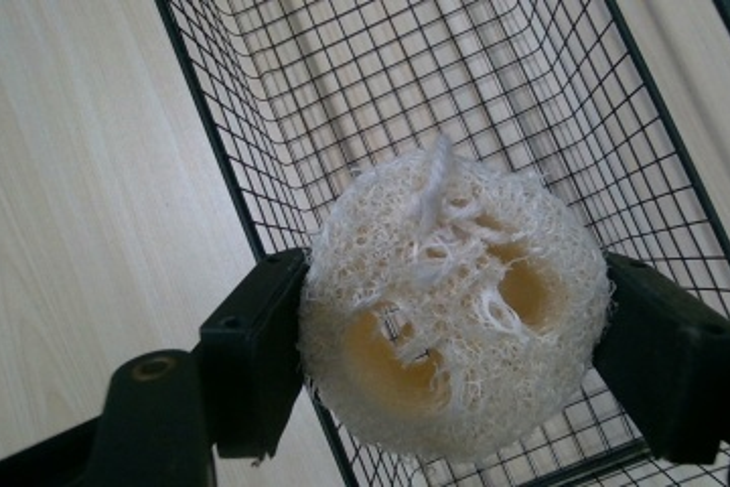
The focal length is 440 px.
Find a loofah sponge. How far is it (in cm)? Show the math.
Position in the image: (455, 301)
Opposite edges: (313, 247), (583, 373)
Apparent span = sqrt((583 - 313)**2 + (373 - 247)**2) = 298 px
Physical span ~ 5.4 cm
Distance from the camera = focal length * physical span / apparent span = 440 * 5.4 / 298 = 8.0 cm
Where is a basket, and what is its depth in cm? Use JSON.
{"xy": [331, 84], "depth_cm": 23.4}
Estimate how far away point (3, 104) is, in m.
0.25
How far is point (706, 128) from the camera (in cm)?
21.5
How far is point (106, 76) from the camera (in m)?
0.25
